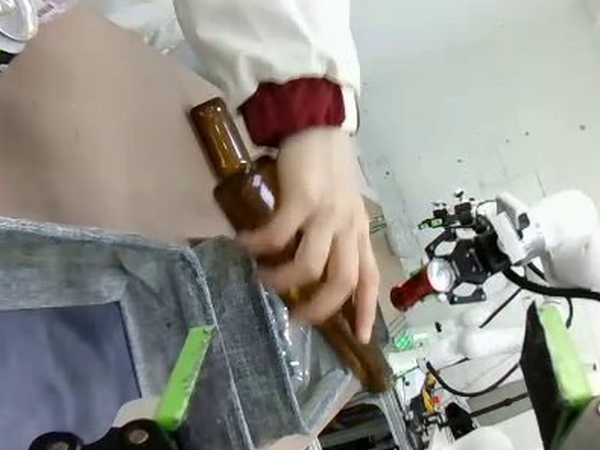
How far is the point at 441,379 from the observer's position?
2.287 m

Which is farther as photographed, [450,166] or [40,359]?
[450,166]

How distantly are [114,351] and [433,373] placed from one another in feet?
6.184

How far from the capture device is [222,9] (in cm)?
36.9

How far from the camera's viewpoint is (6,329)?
0.331 m

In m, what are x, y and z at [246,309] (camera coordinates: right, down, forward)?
(-0.051, 0.082, 0.525)

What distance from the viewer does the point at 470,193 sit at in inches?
138.32

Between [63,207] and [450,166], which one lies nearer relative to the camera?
[63,207]

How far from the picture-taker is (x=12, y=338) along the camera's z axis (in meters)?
0.334

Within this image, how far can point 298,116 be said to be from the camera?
365 millimetres

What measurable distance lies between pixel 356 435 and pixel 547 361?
95.23 inches

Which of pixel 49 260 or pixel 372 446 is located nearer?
pixel 49 260

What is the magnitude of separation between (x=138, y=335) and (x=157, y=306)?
3.1cm

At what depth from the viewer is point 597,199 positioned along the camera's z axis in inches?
126.40

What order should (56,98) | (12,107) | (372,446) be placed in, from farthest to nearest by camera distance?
(372,446), (56,98), (12,107)

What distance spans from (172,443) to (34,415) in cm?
28.7

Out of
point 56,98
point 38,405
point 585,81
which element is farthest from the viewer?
point 585,81

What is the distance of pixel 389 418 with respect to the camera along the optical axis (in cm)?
203.9

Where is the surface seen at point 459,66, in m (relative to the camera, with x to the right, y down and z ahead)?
(1.095, -1.063, 3.535)

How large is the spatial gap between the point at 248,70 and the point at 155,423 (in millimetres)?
301

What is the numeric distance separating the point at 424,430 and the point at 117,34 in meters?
1.981

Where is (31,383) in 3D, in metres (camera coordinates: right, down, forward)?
(-0.181, 0.111, 0.334)

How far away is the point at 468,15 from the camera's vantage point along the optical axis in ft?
9.974
